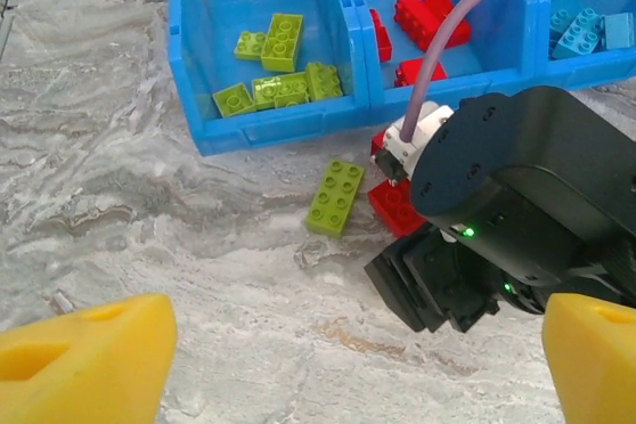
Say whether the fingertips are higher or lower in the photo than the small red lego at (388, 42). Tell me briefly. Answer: The fingertips are lower in the photo.
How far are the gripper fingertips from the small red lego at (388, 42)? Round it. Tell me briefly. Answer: approx 41 centimeters
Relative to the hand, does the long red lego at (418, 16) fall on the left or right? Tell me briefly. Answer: For the long red lego at (418, 16), it's right.
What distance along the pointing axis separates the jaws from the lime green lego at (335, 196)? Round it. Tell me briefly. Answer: Something like 26 centimeters.
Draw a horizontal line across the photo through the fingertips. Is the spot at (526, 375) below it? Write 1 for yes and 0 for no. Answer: 1.
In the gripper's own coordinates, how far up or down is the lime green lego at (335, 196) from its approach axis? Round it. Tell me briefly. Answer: You'd move 13 centimeters down.
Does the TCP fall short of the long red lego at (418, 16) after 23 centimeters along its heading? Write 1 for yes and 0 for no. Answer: 1
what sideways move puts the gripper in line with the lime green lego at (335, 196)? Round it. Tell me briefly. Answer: Approximately 2 centimeters left.
